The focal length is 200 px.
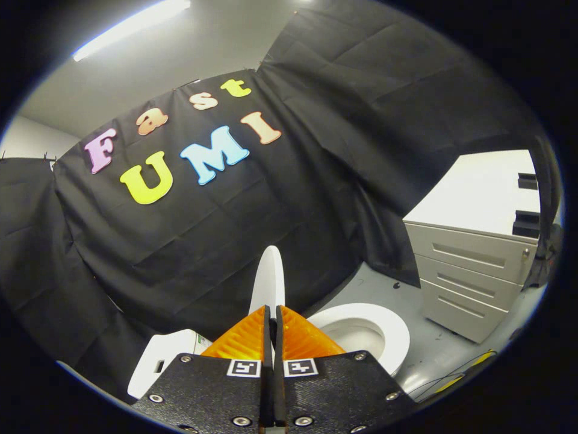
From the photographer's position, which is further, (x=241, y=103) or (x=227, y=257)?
(x=241, y=103)

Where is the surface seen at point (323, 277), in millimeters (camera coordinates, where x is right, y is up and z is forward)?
(213, -423, 1148)

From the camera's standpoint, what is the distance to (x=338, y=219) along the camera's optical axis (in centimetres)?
125.4

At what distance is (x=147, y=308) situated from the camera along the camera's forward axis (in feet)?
2.48

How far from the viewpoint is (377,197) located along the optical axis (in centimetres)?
104.7

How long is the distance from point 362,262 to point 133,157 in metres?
1.74

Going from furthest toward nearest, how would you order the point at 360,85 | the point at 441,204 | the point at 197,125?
1. the point at 197,125
2. the point at 360,85
3. the point at 441,204

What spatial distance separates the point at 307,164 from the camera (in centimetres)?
122.0

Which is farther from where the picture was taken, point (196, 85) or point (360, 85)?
point (196, 85)

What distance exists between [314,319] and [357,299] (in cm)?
63.9

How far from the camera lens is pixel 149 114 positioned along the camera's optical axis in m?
0.99

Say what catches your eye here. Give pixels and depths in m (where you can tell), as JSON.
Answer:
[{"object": "floor", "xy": [430, 349]}, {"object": "drawer cabinet", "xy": [466, 278]}, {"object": "cistern", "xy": [164, 360]}, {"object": "white toilet lid", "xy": [269, 278]}, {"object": "black cloth wall", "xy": [223, 229], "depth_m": 1.042}, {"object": "ceiling", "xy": [174, 66]}]

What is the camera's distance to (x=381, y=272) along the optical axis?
106.0 cm

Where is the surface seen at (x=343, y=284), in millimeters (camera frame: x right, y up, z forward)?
(355, -492, 1164)

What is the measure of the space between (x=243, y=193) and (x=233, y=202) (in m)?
0.08

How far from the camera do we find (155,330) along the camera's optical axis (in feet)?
2.44

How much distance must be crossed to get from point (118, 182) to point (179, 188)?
1.419ft

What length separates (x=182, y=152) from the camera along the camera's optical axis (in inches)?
40.81
